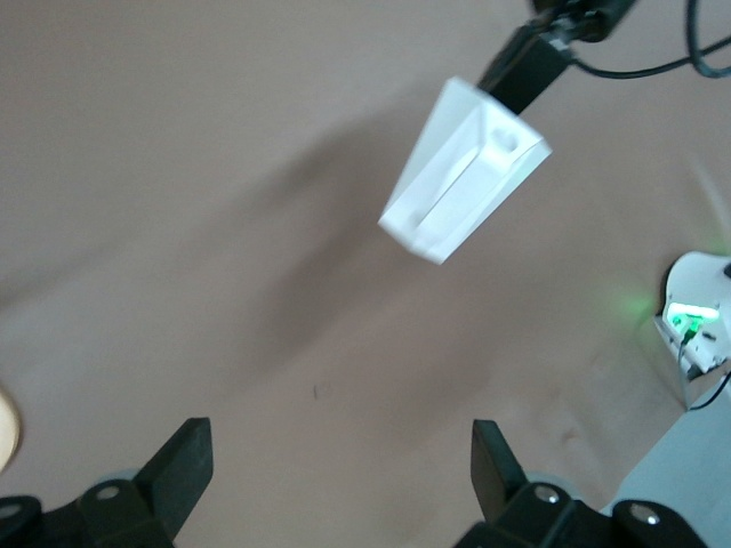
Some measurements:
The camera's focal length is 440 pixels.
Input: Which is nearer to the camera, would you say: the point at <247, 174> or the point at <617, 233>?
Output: the point at <247, 174>
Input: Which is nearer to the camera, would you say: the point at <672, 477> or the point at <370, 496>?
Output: the point at <370, 496>
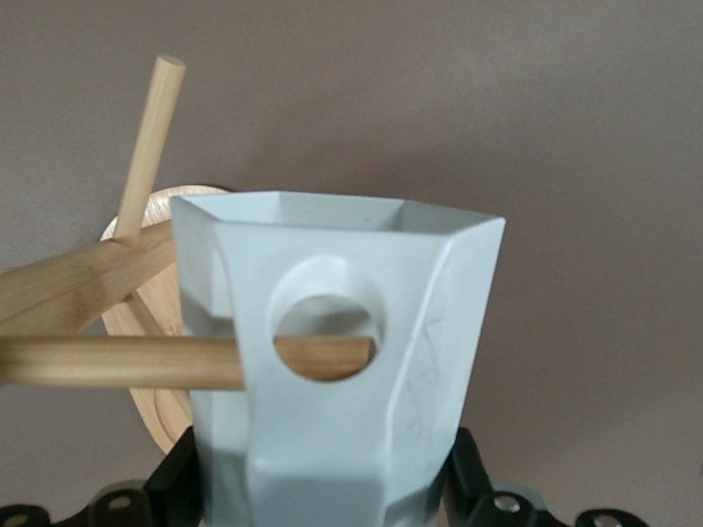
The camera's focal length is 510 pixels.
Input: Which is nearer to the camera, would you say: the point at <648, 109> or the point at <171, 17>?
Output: the point at <171, 17>
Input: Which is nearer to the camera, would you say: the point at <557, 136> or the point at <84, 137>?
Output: the point at <84, 137>
